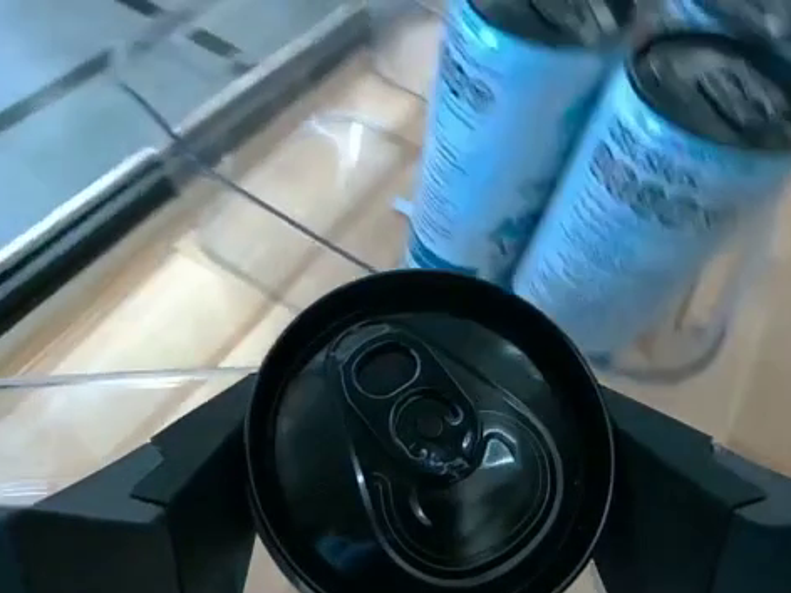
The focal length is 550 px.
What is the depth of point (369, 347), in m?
0.08
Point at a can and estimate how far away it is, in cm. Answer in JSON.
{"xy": [713, 111], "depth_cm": 13.9}
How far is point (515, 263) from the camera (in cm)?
23.4
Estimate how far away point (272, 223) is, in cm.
31.3
